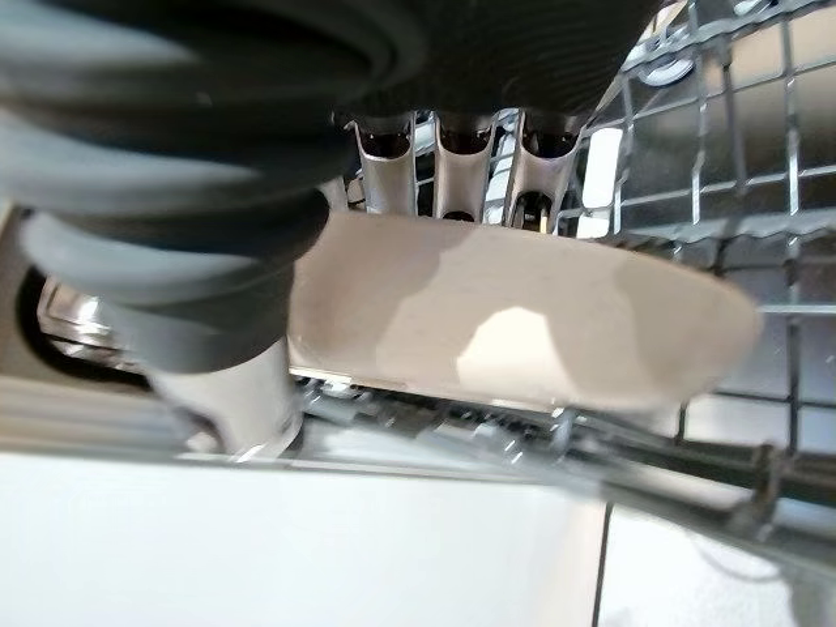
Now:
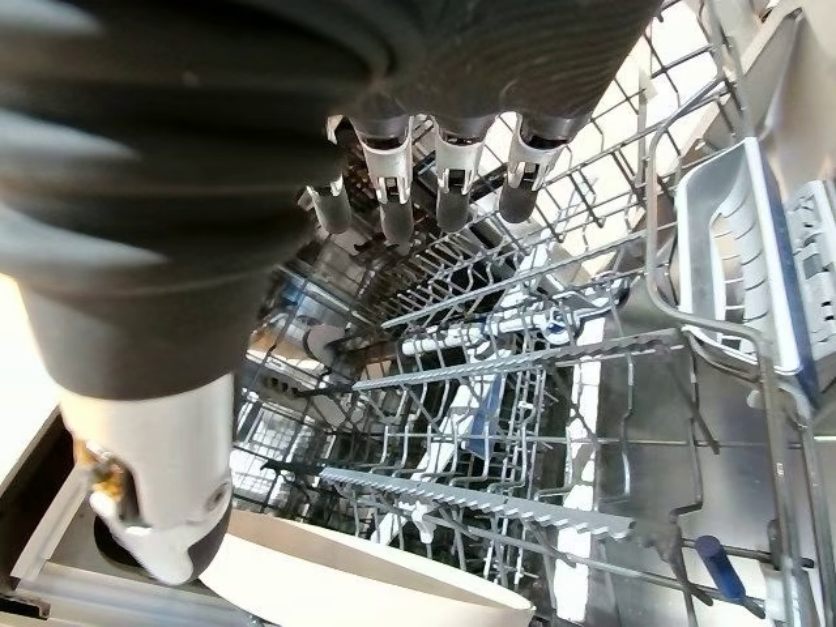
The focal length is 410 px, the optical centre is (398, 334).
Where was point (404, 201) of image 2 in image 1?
moved
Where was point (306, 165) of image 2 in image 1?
on the gripper
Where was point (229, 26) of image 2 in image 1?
on the gripper
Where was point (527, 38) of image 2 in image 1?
on the gripper
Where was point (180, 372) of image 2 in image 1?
on the gripper
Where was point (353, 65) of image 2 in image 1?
on the gripper
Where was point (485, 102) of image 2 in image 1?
on the gripper
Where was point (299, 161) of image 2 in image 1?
on the gripper
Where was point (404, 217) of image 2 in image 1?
moved
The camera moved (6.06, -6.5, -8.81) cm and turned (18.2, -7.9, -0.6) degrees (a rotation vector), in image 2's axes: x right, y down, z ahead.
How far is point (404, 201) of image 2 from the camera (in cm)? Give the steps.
Match in image 1: it moved, so can't triangulate
Depth ≈ 17.4 cm
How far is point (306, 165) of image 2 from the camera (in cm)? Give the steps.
Match in image 1: it moves with the camera, so can't triangulate
Depth ≈ 6.5 cm
